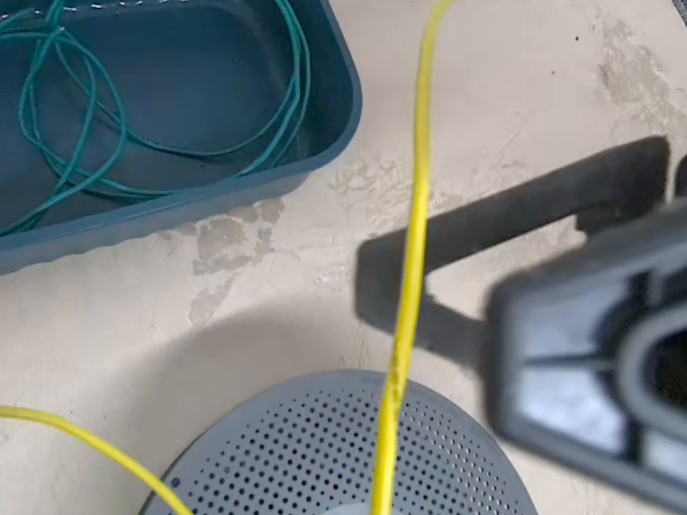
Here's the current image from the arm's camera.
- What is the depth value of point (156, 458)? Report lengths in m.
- 0.311 m.
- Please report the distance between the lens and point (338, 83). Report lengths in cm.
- 35.1 cm.
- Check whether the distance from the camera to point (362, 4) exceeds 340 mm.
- Yes.
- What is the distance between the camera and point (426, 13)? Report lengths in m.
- 0.469 m.
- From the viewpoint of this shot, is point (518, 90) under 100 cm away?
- Yes.
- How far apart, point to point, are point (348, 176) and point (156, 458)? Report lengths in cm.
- 19.6 cm.
